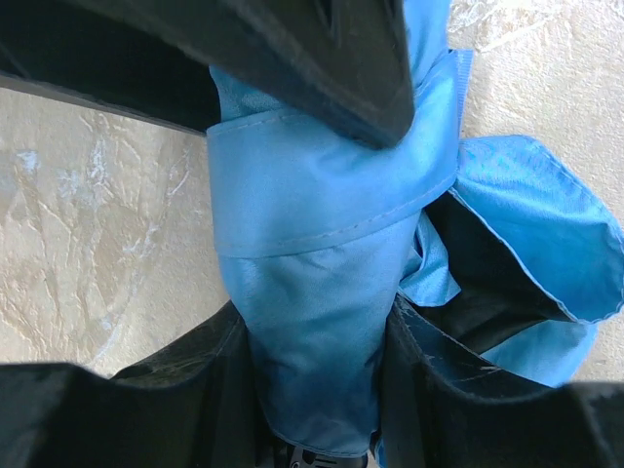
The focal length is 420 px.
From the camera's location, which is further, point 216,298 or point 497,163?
point 216,298

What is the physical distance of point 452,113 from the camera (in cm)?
9.5

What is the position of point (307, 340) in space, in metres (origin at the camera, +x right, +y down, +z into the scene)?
(-0.001, 0.025, 0.099)

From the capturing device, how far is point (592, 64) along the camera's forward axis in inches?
5.07

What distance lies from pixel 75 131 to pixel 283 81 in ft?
0.40

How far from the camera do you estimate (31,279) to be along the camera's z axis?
0.559 feet

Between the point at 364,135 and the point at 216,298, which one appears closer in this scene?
the point at 364,135

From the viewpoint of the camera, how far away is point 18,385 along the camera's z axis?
0.112 feet

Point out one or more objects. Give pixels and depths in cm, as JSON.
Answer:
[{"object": "fabric strap", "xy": [333, 195], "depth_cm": 8.8}, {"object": "umbrella", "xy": [324, 244], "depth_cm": 9.0}]

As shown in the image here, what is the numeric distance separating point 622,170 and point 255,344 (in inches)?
5.02

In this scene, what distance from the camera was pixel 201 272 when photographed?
0.525ft

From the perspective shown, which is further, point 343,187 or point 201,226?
point 201,226

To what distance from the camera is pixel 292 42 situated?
0.187 ft

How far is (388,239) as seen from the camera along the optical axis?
0.307 feet

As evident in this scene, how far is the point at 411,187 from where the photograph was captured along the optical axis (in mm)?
92

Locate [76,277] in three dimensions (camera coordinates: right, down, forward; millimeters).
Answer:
(-92, 17, 167)

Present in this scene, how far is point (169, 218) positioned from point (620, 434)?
0.15 m

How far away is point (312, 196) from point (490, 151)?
0.05 metres
